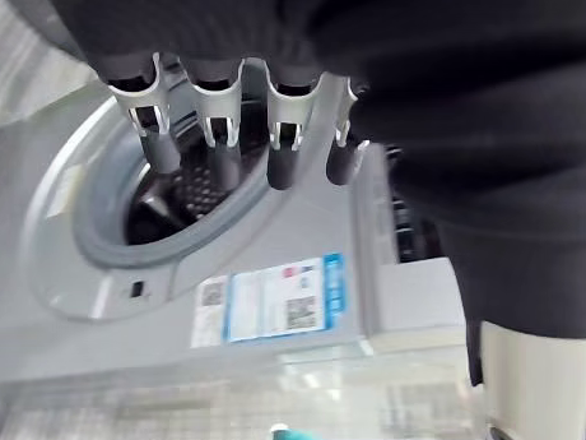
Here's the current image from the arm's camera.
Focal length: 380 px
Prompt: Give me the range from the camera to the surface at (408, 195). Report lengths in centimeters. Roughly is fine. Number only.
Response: 9

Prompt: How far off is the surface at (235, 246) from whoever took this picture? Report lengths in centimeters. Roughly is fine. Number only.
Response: 40

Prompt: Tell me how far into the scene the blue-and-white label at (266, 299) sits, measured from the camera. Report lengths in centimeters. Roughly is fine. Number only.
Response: 35

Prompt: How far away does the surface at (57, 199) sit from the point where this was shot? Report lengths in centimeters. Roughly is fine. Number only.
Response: 66

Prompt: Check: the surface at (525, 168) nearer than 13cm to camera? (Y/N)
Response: Y

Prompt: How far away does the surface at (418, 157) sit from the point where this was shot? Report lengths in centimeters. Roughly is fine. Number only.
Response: 8

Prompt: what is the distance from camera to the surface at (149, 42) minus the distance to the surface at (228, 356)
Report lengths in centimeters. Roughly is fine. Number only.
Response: -26

